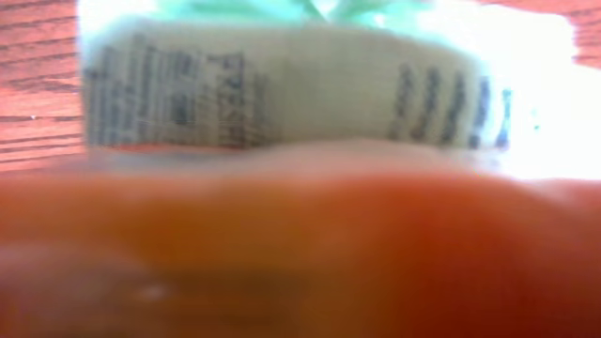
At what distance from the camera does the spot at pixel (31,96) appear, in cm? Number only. 12.5
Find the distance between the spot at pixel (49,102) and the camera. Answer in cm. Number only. 12.6
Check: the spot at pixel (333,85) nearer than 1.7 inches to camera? no
